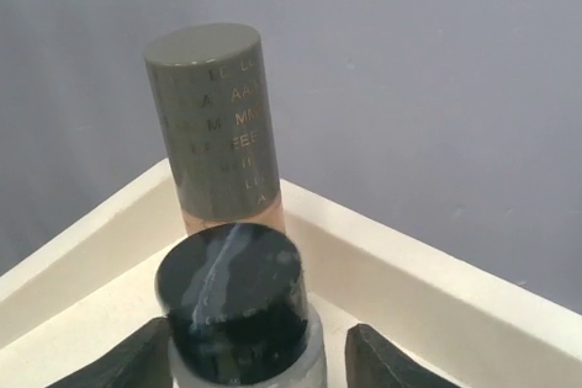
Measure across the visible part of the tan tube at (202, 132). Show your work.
Physical size ~ 2.9 cm
Edges: (163, 138), (271, 123)
Apparent size = sqrt((271 - 163)**2 + (138 - 123)**2) = 109 px
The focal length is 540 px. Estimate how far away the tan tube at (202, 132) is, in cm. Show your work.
Distance = focal length * physical size / apparent size = 540 * 2.9 / 109 = 14.4 cm
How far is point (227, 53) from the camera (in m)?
0.127
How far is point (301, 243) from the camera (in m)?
0.217
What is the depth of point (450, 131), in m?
0.414
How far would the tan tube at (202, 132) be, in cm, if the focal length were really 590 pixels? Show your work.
Distance = focal length * physical size / apparent size = 590 * 2.9 / 109 = 15.7 cm
